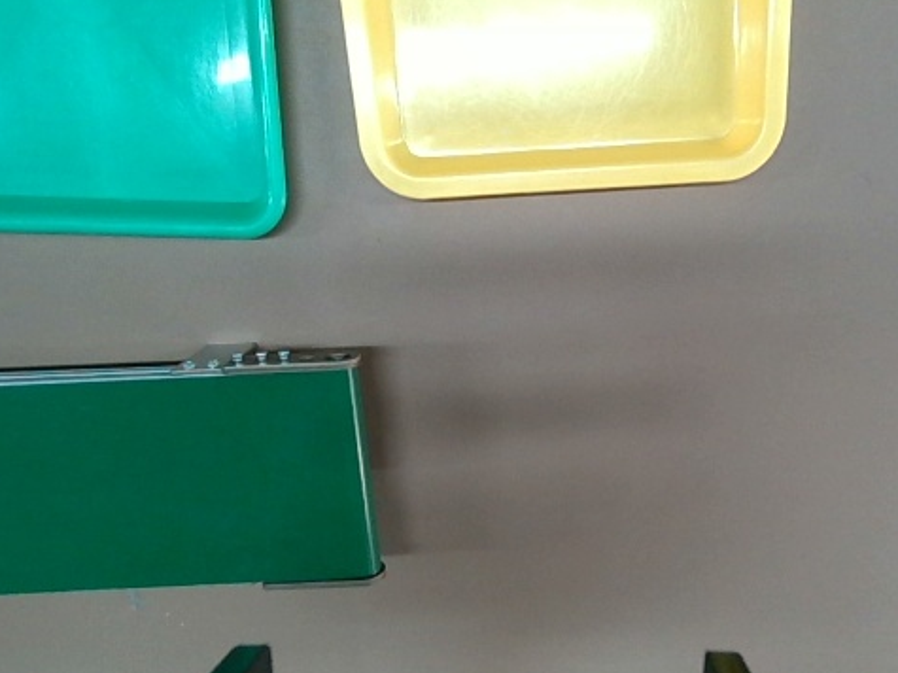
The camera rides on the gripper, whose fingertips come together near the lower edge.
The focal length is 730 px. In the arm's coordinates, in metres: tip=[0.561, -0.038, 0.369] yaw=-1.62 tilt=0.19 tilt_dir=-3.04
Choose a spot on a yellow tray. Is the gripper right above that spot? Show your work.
Yellow tray: pixel (515, 69)
Going straight down, the gripper lands at: (506, 329)
Error right in the picture: about 0.010 m
Error up in the picture: about 0.170 m
Picture right, in the arm's axes = (cos(yaw), sin(yaw)) = (cos(-1.62), sin(-1.62)) = (-0.049, -0.999)
Picture up, in the arm's axes = (-sin(yaw), cos(yaw)) = (0.999, -0.049)
Move = error right * picture right + error up * picture up = 0.010 * (-0.049, -0.999) + 0.170 * (0.999, -0.049) = (0.169, -0.018) m
New position = tip + move = (0.561, -0.038) + (0.169, -0.018) = (0.730, -0.056) m
Distance to move = sqrt(0.169^2 + (-0.018)^2) = 0.170 m
Lined up (within 0.02 m)? 0.170 >= 0.02, so no
